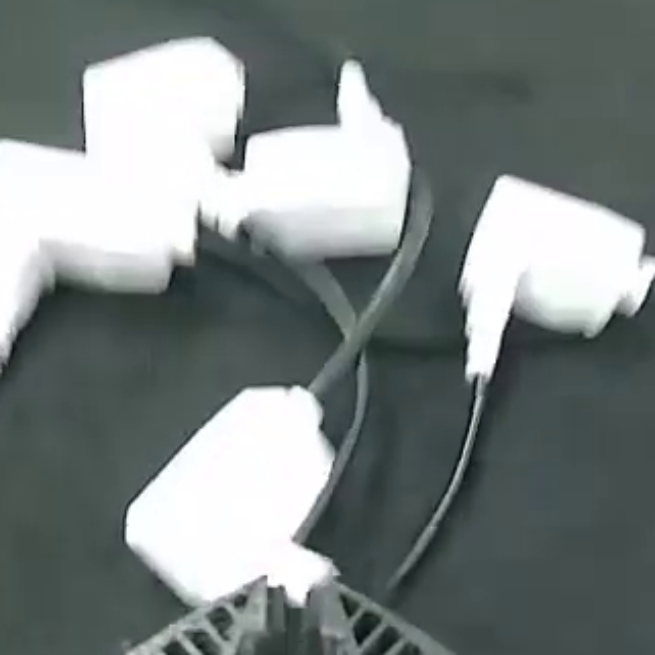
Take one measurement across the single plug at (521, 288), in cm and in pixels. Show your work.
Actual span ≈ 4.7 cm
Opposite edges: (462, 268), (611, 318)
Apparent span = sqrt((611 - 462)^2 + (318 - 268)^2) = 157 px
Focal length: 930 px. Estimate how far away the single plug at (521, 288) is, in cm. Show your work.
Depth = focal length * actual span / apparent span = 930 * 4.7 / 157 = 27.8 cm
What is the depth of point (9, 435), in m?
0.241
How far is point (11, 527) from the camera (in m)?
0.230
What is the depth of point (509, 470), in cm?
25.6
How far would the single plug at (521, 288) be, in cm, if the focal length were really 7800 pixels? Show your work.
Depth = focal length * actual span / apparent span = 7800 * 4.7 / 157 = 233.5 cm
